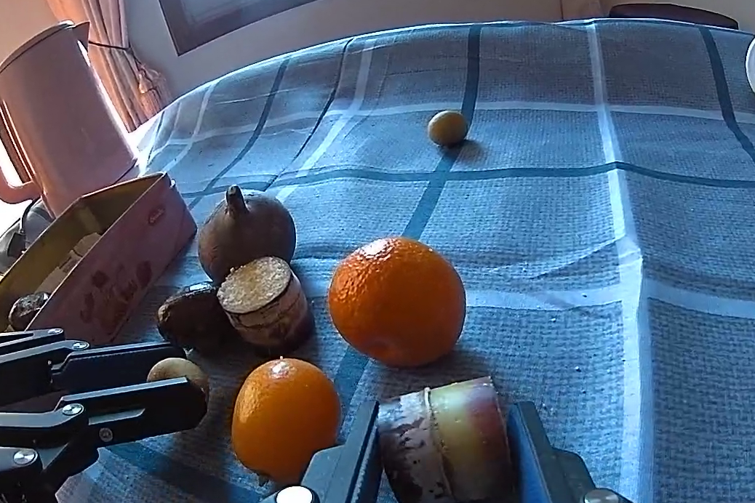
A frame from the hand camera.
Q1. how far away is the dark wrinkled fruit at (193,320) from the camera in this shot
In meters, please. Digits only.
A1. 0.17

Q2. Measured side to side, is the orange at (395,294) larger than 0.1 m? Return a boolean.
A2. False

Q3. What's the depth of the orange at (395,294) in this frame in meters? Digits only.
A3. 0.14

